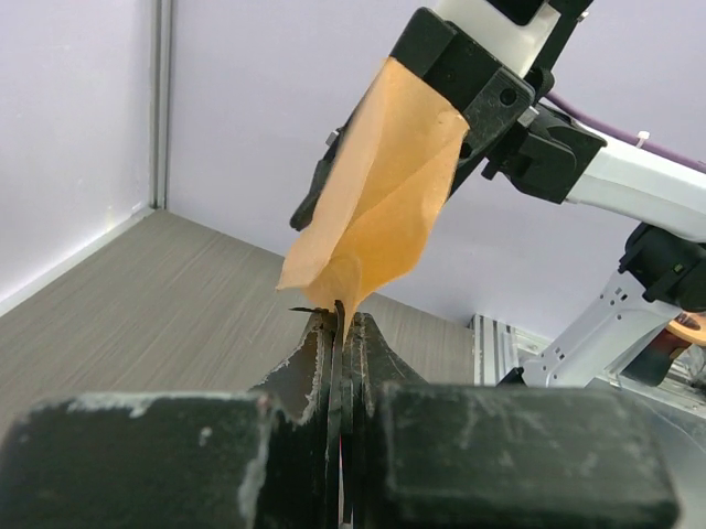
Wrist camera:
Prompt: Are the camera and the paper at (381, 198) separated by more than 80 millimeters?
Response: yes

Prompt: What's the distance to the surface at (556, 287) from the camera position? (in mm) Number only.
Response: 841

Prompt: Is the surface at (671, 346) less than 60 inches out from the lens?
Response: yes

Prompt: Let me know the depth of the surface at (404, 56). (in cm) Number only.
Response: 21.1

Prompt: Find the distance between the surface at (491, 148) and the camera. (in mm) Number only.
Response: 226

